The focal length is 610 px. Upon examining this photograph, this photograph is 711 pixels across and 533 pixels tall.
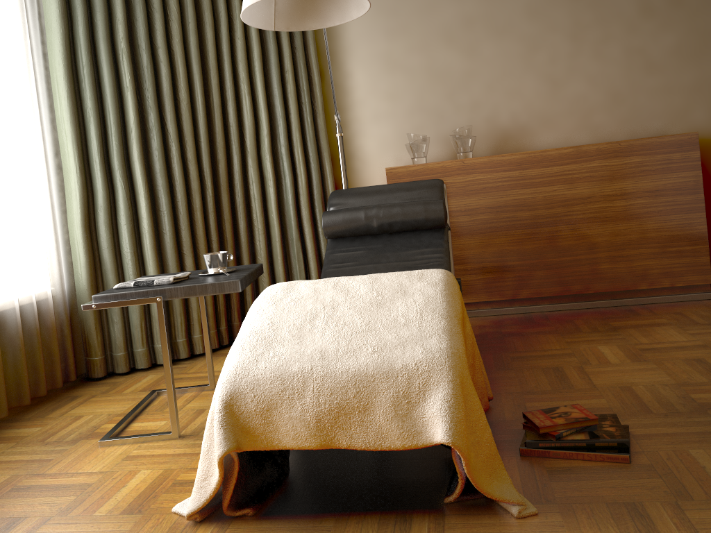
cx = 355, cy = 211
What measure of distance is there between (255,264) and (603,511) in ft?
5.25

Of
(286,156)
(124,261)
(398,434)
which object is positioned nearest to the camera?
(398,434)

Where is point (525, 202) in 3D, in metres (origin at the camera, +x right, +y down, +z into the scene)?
(0.94, -0.05, 3.40)

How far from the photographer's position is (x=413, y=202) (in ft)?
9.10

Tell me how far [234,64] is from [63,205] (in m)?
1.21

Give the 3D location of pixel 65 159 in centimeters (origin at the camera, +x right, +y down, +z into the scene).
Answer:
(-140, -25, 295)

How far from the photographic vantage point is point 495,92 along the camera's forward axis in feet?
12.5

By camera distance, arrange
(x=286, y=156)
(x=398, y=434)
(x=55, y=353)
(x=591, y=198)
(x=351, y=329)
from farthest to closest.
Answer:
(x=286, y=156)
(x=591, y=198)
(x=55, y=353)
(x=351, y=329)
(x=398, y=434)

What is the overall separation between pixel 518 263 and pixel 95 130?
232 centimetres

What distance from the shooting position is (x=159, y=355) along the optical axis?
10.1 feet

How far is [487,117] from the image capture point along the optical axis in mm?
3838

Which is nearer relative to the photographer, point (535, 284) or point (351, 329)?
point (351, 329)

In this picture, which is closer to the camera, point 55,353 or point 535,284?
point 55,353

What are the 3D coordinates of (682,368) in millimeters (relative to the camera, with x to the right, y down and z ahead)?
(1203, 577, 2254)

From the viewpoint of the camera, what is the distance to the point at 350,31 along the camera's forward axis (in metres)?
3.95

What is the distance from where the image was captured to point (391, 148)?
3.94 metres

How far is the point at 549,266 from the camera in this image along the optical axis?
3.39 m

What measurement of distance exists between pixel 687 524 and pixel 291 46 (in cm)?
314

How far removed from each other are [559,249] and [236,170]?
6.09 feet

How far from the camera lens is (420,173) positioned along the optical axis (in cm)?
348

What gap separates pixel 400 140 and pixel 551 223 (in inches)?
43.1

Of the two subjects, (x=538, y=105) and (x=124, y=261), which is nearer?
(x=124, y=261)

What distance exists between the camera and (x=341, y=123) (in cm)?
399
